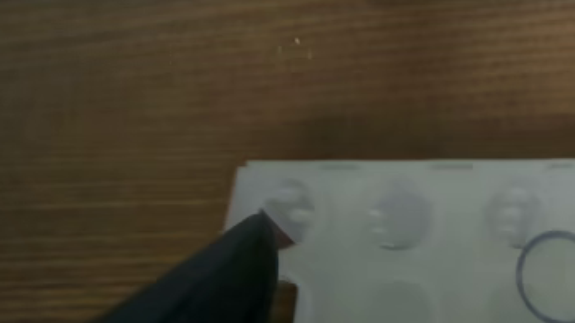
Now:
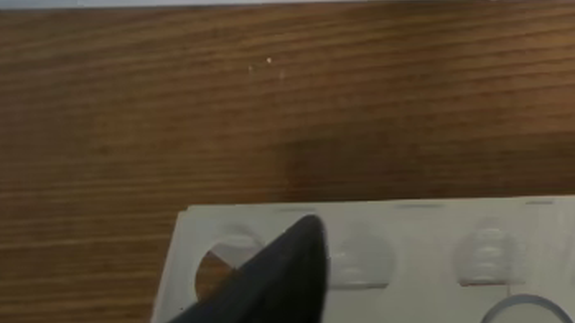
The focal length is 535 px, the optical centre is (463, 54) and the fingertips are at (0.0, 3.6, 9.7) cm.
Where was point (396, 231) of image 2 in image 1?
[431, 189]
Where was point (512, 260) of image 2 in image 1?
[535, 220]
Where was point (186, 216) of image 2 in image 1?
[245, 171]
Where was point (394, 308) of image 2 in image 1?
[431, 258]
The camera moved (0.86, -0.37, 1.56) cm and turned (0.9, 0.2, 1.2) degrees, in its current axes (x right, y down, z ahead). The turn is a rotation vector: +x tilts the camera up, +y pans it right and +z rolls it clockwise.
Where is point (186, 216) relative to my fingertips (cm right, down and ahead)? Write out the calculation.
Same point in image 1: (245, 171)
Lens distortion: small
Corrected for the turn = (245, 171) rotated by (-0.9, -0.2, -1.2) degrees = (245, 185)
Parallax in x = 245 - 186 = 59 px
Pixels from centre = 245 - 463 = -218 px
Depth = (focal length * move right - pixels from centre * move ahead) / parallax = (535 * 0.86 - (-218) * 1.56) / 59 = (460.1 - (-340.08)) / 59 = 800.18 / 59 = 13.6 cm
Right of the camera = (x - centre x) * depth / focal length = (186 - 463) * 13.6 / 535 = -7.0 cm
Down from the camera = (y - centre y) * depth / focal length = (216 - 54) * 13.6 / 535 = 4.1 cm
Offset = (right, down, depth) - fingertips = (-7.0, 4.1, 13.6) - (0.0, 3.6, 9.7) = (-7.0, 0.5, 3.9) cm
Between the fingers? no
